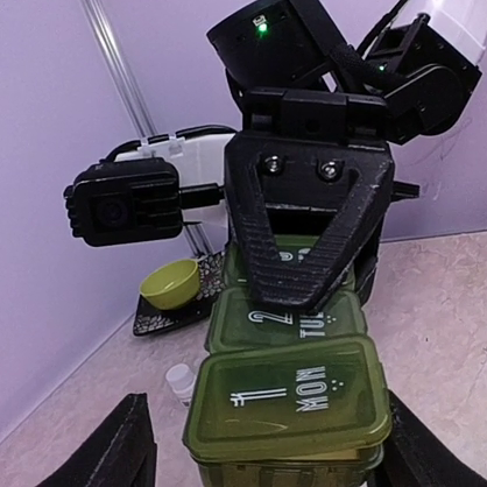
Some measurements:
The small white bottle at (180, 376) lies ahead of the gripper tips, along the gripper axis, by 24cm.
To center on the small white bottle at (180, 376), the arm must translate left.
